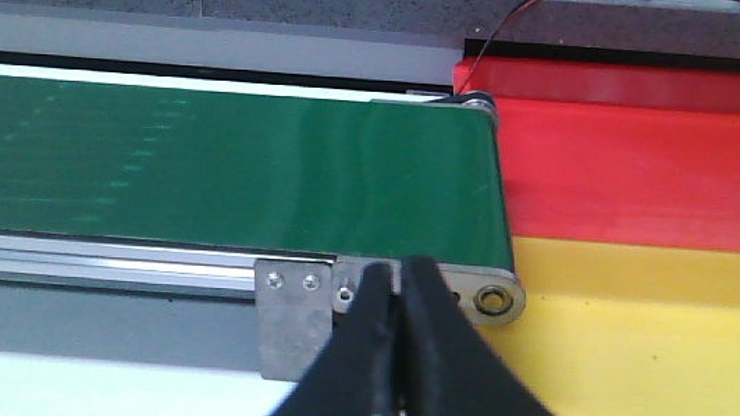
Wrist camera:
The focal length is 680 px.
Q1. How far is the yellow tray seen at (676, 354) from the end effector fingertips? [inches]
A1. around 10.7 inches

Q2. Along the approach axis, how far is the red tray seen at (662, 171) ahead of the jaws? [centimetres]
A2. around 35.5 centimetres

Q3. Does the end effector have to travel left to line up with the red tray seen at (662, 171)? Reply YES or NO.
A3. NO

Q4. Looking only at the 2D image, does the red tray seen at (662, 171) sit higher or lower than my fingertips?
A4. higher

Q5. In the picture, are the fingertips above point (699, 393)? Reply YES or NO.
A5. YES

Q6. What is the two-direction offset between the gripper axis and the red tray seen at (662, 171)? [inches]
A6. 7.4 inches to the right, 5.2 inches down

